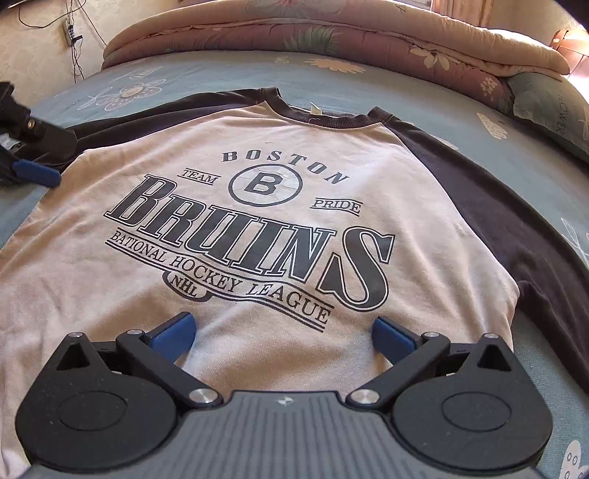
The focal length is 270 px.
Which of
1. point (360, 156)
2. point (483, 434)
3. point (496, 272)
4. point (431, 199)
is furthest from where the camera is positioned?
point (360, 156)

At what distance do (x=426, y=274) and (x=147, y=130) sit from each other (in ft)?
1.10

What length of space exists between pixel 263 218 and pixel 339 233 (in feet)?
0.18

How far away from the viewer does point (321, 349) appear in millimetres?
135

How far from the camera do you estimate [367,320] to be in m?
0.15

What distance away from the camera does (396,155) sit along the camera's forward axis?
0.26m

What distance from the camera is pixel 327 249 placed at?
17.4 cm

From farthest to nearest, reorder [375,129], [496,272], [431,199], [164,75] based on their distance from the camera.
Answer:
[164,75], [375,129], [431,199], [496,272]

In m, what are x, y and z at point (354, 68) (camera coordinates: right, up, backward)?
(0.172, 0.452, -0.548)

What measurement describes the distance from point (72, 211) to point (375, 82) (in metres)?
0.58

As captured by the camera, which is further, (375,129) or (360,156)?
(375,129)

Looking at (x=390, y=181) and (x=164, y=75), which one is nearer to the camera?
(x=390, y=181)

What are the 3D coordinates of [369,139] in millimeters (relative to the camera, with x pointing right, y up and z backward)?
(98, 131, -286)

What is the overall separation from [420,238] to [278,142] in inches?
6.96

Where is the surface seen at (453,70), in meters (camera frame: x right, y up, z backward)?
(0.467, 0.507, -0.525)

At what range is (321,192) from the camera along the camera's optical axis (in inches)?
8.75

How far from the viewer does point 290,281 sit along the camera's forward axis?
0.16m

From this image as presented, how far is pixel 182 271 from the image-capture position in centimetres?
16.5

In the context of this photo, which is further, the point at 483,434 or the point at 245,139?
the point at 245,139

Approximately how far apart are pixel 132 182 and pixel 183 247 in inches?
4.38

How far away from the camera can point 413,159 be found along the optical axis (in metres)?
0.26

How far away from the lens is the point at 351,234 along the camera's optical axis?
0.606 feet

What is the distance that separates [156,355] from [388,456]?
0.07m
